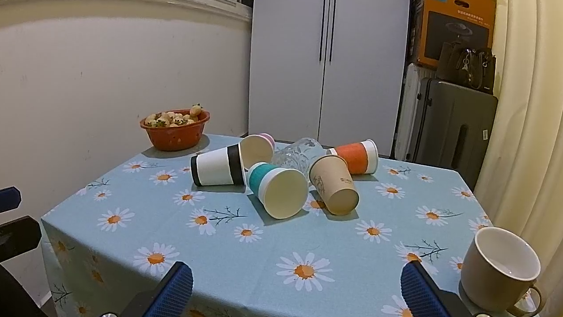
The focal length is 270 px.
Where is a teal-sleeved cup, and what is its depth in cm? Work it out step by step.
Pixel: (279, 188)
Opposite edges: (259, 199), (299, 171)
Size in pixels = √((299 − 259)² + (199 − 171)²) = 49 px
Actual size ≈ 6.8 cm
Distance = focal length × actual size ÷ size in pixels = 270 × 6.8 ÷ 49 = 37.5 cm
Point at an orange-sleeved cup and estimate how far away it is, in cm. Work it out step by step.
Pixel: (360, 156)
Opposite edges: (351, 143), (358, 174)
Size in pixels = √((358 − 351)² + (174 − 143)²) = 32 px
Actual size ≈ 6.2 cm
Distance = focal length × actual size ÷ size in pixels = 270 × 6.2 ÷ 32 = 52.3 cm
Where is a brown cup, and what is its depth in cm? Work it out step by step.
Pixel: (328, 174)
Opposite edges: (317, 191), (352, 178)
Size in pixels = √((352 − 317)² + (191 − 178)²) = 37 px
Actual size ≈ 5.7 cm
Distance = focal length × actual size ÷ size in pixels = 270 × 5.7 ÷ 37 = 41.6 cm
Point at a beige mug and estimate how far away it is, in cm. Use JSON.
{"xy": [508, 284], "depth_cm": 20.4}
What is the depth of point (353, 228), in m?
0.388
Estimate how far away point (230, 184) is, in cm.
47.4
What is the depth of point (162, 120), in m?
0.553
